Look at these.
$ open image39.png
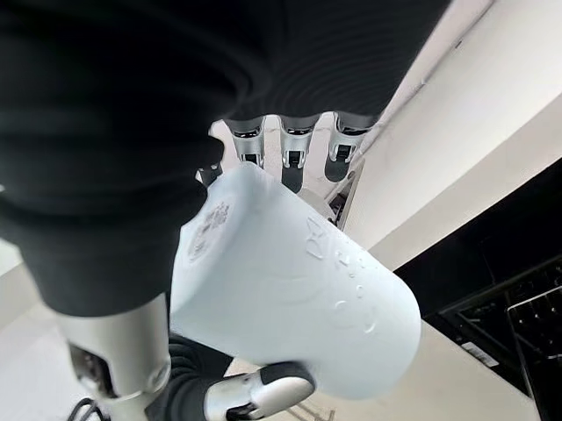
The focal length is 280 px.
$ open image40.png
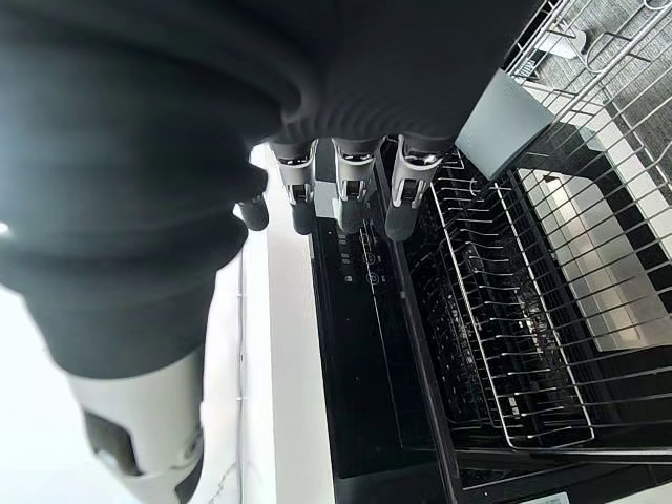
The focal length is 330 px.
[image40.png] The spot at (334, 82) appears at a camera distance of 6.7 cm.
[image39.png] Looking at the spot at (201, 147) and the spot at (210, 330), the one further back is the spot at (210, 330).
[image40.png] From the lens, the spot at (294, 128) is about 8.2 cm away.
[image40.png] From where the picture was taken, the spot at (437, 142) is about 10.8 cm away.
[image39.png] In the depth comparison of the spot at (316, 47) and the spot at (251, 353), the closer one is the spot at (316, 47).
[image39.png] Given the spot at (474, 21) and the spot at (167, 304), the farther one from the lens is the spot at (474, 21).
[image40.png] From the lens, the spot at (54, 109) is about 3.9 cm away.
